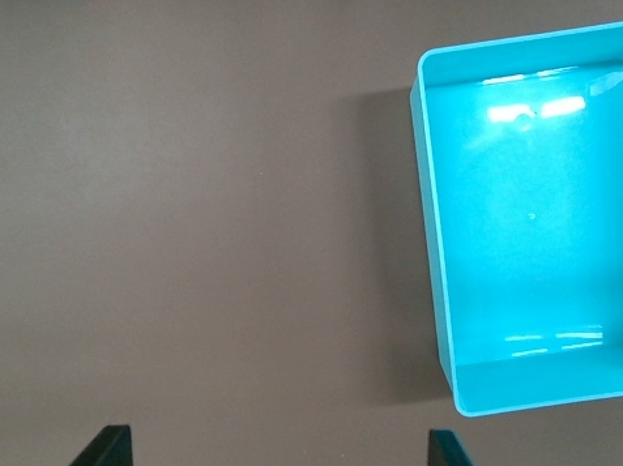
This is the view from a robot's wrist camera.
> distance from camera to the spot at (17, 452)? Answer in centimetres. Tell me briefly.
Roughly 55.9 cm from the viewpoint.
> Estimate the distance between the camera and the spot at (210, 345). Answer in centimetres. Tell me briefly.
Close to 54.5 cm.
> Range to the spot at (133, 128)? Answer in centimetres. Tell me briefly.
That's 52.9 cm.
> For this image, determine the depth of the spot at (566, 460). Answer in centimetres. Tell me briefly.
Depth: 54.5 cm.
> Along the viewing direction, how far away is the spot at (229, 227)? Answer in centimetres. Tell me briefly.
It's roughly 53.4 cm from the lens.
